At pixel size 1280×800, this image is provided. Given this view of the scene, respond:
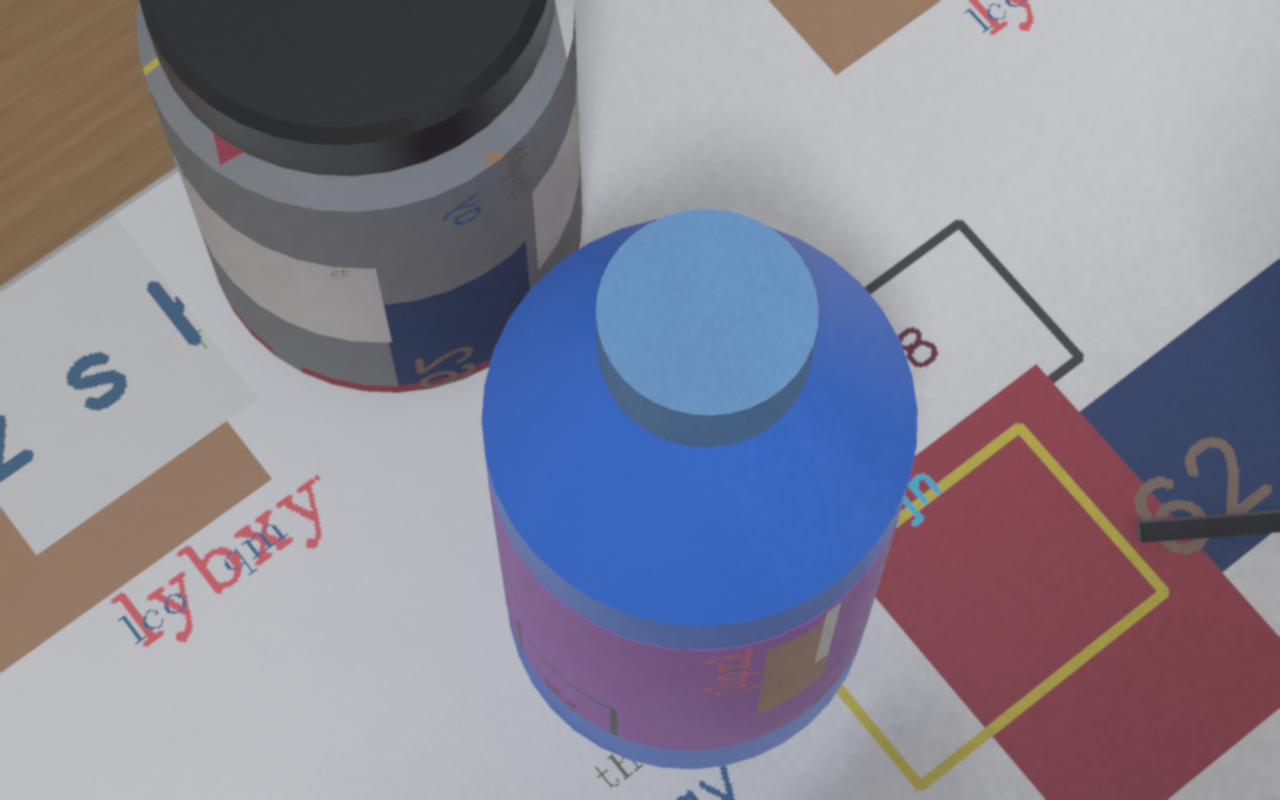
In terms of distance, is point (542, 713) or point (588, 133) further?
point (588, 133)

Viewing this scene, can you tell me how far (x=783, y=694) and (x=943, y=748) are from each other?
0.050 metres

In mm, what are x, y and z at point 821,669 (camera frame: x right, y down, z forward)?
(30, 44, 453)

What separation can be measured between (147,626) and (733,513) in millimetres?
150

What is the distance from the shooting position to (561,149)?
0.460 metres

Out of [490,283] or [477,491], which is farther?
[477,491]

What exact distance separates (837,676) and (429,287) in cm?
9.6

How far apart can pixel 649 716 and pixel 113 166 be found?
2.733 feet

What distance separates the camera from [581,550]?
398 mm

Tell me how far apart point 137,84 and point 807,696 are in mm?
849

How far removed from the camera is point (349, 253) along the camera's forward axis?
1.462 ft

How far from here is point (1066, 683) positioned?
0.494 m

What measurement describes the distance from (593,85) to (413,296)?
0.087 m

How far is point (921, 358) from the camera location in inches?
20.28

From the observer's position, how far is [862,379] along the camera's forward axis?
0.400 m

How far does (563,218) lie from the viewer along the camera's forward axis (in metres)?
0.485

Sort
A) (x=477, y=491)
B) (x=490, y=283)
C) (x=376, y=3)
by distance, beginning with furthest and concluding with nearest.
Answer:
(x=477, y=491), (x=490, y=283), (x=376, y=3)

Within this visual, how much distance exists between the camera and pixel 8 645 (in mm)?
495

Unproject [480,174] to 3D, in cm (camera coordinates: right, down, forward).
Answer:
(-2.5, -3.5, 43.3)

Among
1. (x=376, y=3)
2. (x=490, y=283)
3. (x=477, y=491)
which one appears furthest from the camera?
(x=477, y=491)

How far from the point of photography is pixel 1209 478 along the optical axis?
50.7 centimetres

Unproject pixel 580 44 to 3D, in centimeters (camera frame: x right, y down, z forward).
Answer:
(-1.2, -6.9, 53.7)
